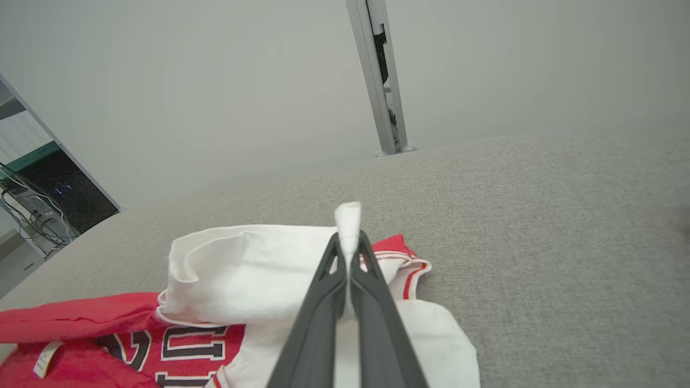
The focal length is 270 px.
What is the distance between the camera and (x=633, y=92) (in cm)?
45.0

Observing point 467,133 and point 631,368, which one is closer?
point 631,368

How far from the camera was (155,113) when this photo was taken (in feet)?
2.086

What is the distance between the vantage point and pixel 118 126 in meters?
0.677

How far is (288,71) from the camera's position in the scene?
0.523 m

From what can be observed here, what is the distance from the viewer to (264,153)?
66.3cm

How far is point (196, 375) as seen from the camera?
0.548ft

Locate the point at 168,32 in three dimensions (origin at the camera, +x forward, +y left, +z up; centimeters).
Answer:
(50.5, 34.2, 32.1)

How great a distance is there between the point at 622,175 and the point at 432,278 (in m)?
0.194

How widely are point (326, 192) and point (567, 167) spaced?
24.6 cm

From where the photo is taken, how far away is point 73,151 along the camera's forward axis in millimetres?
757

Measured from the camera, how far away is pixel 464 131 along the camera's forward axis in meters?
0.555

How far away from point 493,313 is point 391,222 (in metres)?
0.108

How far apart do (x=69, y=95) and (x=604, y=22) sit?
3.750 feet

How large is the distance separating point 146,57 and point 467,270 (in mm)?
712

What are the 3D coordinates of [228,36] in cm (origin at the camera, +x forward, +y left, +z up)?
(49.7, 21.8, 30.3)

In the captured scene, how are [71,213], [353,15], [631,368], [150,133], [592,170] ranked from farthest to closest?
[71,213], [150,133], [353,15], [592,170], [631,368]

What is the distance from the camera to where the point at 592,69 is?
445 millimetres

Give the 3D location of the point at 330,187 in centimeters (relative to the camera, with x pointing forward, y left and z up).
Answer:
(33.2, 1.6, 0.9)

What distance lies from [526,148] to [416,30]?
29.5cm

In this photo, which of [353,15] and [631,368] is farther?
[353,15]

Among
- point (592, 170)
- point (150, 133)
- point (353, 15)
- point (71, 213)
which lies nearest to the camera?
point (592, 170)
